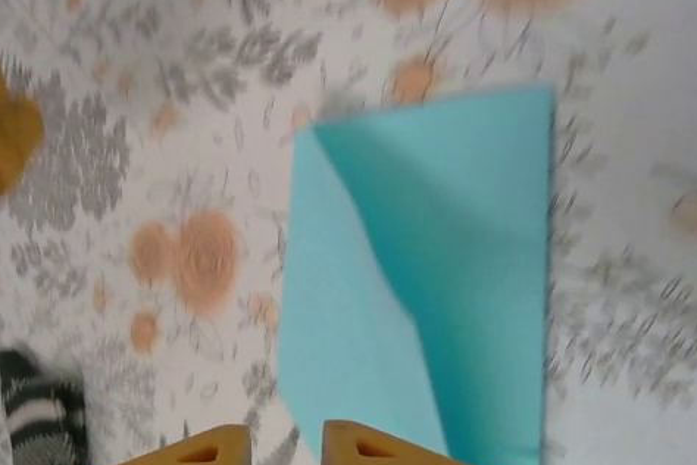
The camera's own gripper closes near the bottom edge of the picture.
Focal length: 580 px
For alignment with the black-and-cream striped cloth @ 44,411, the direction of travel is left.
Between the blue paper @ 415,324 and the sheet @ 183,28, the end-of-arm tool is nearest to the blue paper.
In the gripper's forward direction, the gap from the tips to the black-and-cream striped cloth measures 17.3 centimeters.
